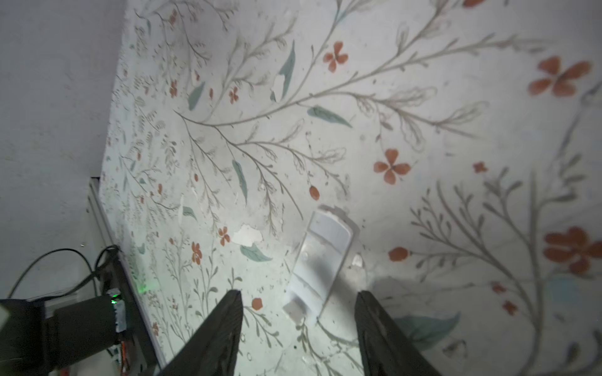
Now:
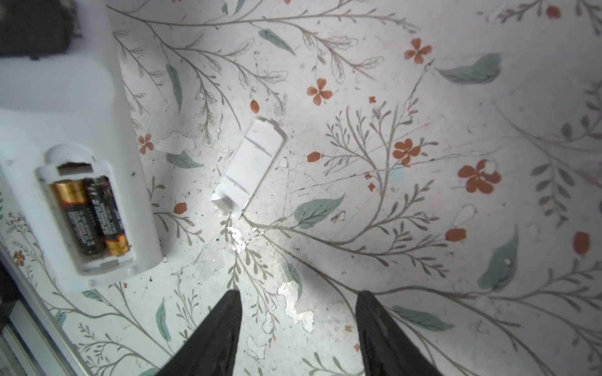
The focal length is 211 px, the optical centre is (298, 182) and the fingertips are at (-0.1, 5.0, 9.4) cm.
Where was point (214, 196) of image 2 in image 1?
[286, 295]
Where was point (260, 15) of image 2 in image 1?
[306, 93]
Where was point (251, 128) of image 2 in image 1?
[314, 219]
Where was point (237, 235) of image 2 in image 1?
[316, 346]
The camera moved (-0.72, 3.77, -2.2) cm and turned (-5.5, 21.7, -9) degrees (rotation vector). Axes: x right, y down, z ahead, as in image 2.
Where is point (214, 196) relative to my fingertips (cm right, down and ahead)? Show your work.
In image 1: (286, 295)
Lens distortion: small
With the camera's turn undone = (286, 295) rotated by (5.5, -21.7, 9) degrees = (185, 271)
Disparity in y = 271 − 196 = 75 px
Pixels from centre = 271 − 182 = 89 px
Depth = (focal length × move down − pixels from centre × move ahead) / disparity = (211 × 3.77 − 89 × (-2.2)) / 75 = (795.47 − (-195.8)) / 75 = 991.27 / 75 = 13.2 cm
Right of the camera = (x − centre x) × depth / focal length = (214 − 298) × 13.2 / 211 = -5.3 cm
Down from the camera = (y − centre y) × depth / focal length = (196 − 182) × 13.2 / 211 = 0.9 cm
Offset = (right, down, depth) − fingertips = (-5.3, 0.9, 13.2) − (-0.1, 5.0, 9.4) = (-5.2, -4.1, 3.8) cm
Would closing now pinch that exact spot? no
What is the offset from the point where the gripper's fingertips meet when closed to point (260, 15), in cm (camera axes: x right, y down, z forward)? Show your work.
In image 1: (306, 93)
Lens distortion: small, but non-square pixels can throw off triangulation
Depth by eye ≈ 13.4 cm
Right of the camera ≈ -2.5 cm
Down from the camera ≈ -10.0 cm
Offset = (right, down, depth) − fingertips = (-2.5, -10.0, 13.4) − (-0.1, 5.0, 9.4) = (-2.4, -15.0, 4.0) cm
Would closing now pinch that exact spot? no
